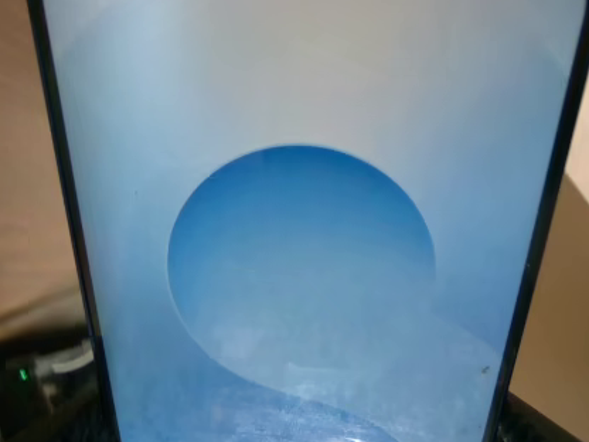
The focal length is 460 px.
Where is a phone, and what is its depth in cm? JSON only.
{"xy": [315, 139], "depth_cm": 6.8}
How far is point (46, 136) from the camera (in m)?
0.221
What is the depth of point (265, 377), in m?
0.084
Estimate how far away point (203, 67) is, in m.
0.065
